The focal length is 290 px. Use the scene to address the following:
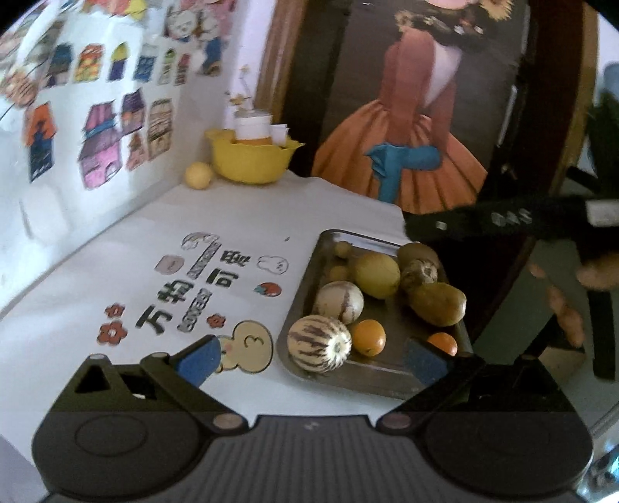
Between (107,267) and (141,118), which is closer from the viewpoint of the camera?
(107,267)

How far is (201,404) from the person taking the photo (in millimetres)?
65

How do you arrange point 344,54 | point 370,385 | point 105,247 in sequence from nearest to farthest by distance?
point 370,385 → point 105,247 → point 344,54

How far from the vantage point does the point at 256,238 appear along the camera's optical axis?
0.419m

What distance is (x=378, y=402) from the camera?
225mm

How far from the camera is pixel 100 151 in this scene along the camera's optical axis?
274 mm

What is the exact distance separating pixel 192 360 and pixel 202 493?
7.2 cm

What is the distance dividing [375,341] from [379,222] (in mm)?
370

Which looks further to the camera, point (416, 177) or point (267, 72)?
point (416, 177)

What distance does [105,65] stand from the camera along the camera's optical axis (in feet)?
0.689

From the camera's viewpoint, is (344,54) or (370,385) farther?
(344,54)

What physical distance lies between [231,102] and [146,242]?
0.406 metres

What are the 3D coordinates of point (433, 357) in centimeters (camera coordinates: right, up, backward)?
(4.8, -3.5, -10.3)

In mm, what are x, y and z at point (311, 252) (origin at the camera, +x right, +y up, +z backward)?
(-1, 23, -422)

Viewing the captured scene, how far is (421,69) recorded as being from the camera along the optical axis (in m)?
0.698

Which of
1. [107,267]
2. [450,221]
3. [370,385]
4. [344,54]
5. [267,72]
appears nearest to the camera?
[450,221]

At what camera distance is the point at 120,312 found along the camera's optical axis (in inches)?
9.38

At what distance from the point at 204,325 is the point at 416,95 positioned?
894 millimetres

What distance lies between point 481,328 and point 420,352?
1.009 metres

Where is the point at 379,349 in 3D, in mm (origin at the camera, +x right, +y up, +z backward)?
(63, -77, -258)

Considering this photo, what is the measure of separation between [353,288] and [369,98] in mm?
755

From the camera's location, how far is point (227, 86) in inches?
22.34

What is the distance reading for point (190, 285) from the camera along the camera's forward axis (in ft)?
0.985
